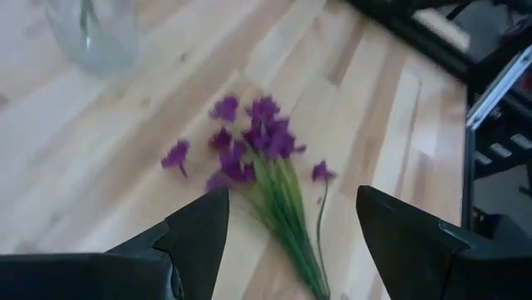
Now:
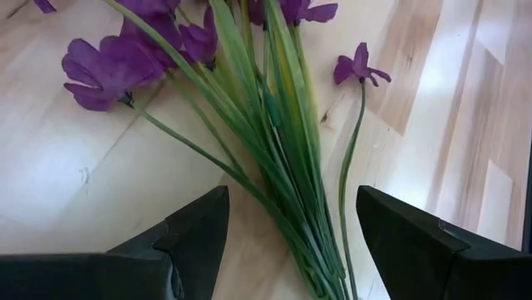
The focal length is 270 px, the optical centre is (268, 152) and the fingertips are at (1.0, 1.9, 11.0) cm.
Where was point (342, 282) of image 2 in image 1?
[322, 281]
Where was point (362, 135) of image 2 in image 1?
[328, 205]
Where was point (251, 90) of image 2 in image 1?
[268, 189]
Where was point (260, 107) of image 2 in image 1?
[274, 198]
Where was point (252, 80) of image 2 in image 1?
[268, 184]
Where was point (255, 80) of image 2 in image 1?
[270, 184]
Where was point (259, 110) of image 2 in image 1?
[274, 199]
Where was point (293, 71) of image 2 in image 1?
[288, 179]
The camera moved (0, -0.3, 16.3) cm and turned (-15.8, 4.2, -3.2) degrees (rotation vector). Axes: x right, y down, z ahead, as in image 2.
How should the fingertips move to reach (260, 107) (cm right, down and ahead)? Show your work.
In image 1: (274, 198)
Lens distortion: too large to triangulate
Depth by eye ≈ 12.0 cm
Right of the camera = (x − centre x) × depth / focal length = (260 − 268) × 12.0 / 270 = -0.4 cm
Down from the camera = (y − centre y) × depth / focal length = (107 − 152) × 12.0 / 270 = -2.0 cm
From the fingertips = (right, down, depth) − fingertips = (-0.4, -2.0, 12.0) − (1.0, 1.9, 11.0) = (-1.4, -3.9, 1.0) cm
If I closed now, would that point be between the fingertips? no
